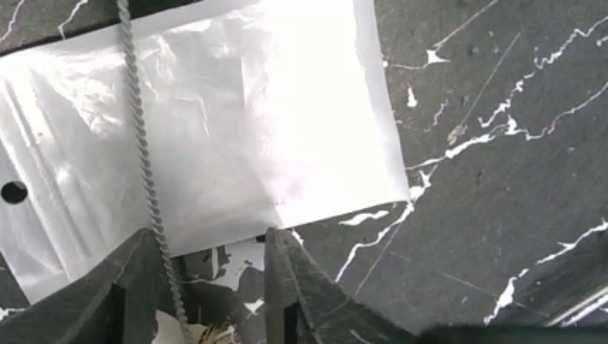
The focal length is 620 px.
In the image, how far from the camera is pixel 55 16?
12.7 centimetres

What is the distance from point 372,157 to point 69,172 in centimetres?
7.1

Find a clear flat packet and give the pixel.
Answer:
(234, 121)

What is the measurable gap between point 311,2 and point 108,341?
82mm

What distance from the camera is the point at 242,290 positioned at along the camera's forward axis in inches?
6.31

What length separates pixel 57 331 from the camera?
0.260 ft

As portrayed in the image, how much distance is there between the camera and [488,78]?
0.15 metres

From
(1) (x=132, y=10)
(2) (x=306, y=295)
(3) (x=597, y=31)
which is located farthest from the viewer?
(3) (x=597, y=31)

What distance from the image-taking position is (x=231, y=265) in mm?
157

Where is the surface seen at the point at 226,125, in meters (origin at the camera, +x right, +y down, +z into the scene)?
(-0.018, -0.011, 0.139)

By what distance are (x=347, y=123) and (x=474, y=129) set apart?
0.03 meters

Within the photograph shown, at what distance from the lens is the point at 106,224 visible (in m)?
0.14

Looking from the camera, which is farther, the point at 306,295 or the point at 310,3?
the point at 310,3

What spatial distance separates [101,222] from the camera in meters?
0.14

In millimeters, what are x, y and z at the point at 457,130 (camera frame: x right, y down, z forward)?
(37, -10, 154)

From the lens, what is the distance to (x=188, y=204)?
5.76 inches

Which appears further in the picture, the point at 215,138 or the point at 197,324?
the point at 197,324
